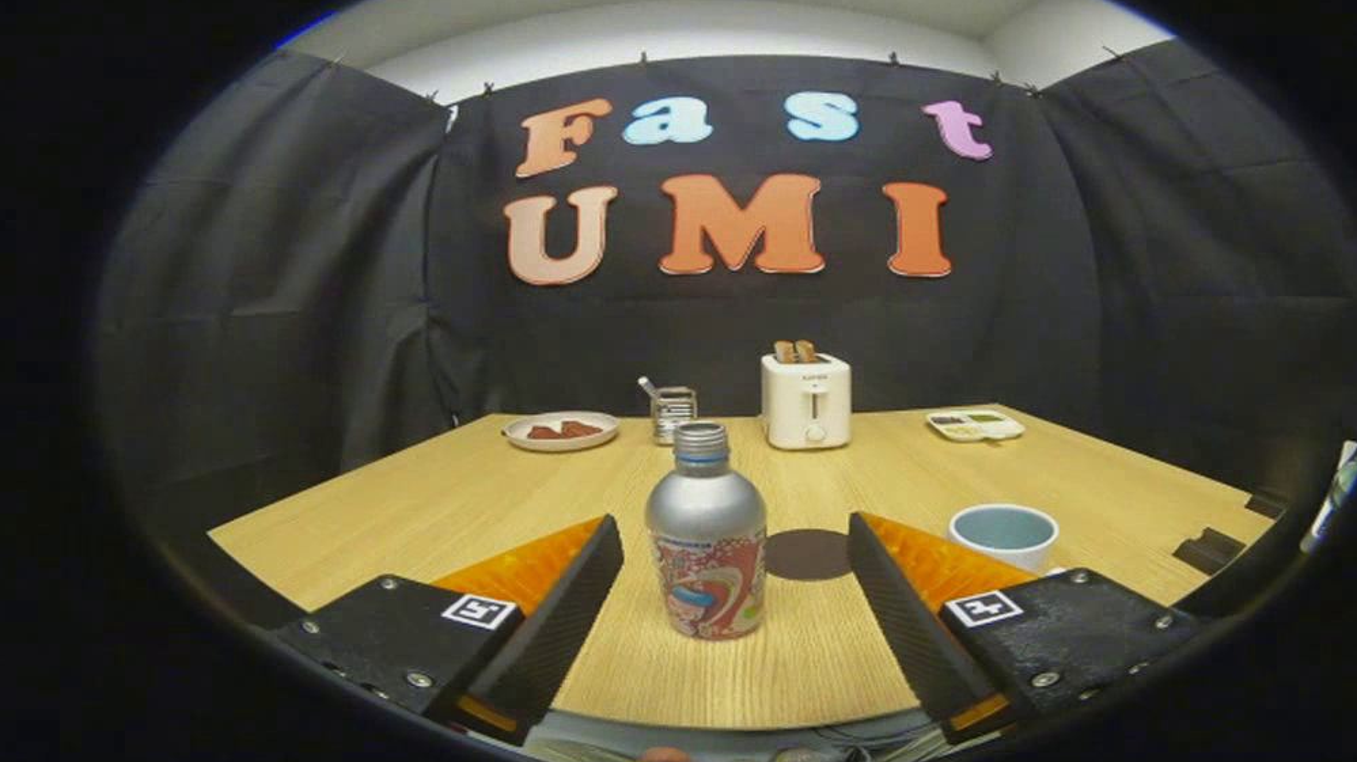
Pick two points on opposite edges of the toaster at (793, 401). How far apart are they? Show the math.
Actual size ≈ 13.3 cm
Edges: (761, 401), (851, 401)
Size in pixels = 851 - 761 = 90 px
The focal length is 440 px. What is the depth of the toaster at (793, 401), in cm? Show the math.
Distance from the camera = focal length * actual size / size in pixels = 440 * 13.3 / 90 = 65.0 cm
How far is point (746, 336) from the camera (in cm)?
89.2
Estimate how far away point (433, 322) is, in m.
0.920
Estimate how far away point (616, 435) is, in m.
0.761
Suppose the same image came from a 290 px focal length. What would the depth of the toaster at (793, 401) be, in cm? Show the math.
Distance from the camera = focal length * actual size / size in pixels = 290 * 13.3 / 90 = 42.9 cm
